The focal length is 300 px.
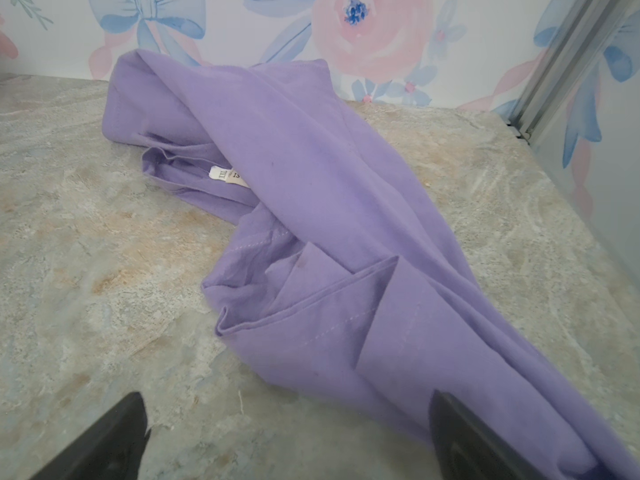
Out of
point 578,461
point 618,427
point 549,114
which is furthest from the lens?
point 549,114

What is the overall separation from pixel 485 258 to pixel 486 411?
14.3 centimetres

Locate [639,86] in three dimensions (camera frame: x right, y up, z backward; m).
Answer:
(0.310, 0.141, -0.328)

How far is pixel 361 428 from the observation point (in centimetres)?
15.8

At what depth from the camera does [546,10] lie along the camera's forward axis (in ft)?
1.22

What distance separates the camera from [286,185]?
198mm

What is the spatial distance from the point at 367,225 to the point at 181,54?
36.1 cm

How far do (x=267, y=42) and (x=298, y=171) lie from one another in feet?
0.86

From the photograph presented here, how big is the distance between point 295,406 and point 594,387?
0.572 feet

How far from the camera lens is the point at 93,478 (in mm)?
65

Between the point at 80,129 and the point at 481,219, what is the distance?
0.40 metres

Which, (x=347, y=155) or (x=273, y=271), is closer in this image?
(x=273, y=271)

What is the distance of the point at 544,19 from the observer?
14.85 inches

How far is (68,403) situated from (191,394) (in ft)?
0.21

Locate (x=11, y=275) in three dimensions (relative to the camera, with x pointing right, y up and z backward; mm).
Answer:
(-209, -22, -181)

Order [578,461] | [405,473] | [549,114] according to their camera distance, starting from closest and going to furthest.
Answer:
[578,461] < [405,473] < [549,114]

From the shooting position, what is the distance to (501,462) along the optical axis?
6.8 cm

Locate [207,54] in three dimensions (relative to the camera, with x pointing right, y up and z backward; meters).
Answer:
(-0.150, 0.230, -0.380)

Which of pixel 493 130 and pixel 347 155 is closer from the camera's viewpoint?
pixel 347 155

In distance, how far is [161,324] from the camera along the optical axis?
17.6 centimetres

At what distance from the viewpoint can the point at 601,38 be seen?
36.1 cm

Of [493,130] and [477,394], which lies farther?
[493,130]

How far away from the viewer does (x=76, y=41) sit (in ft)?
1.18
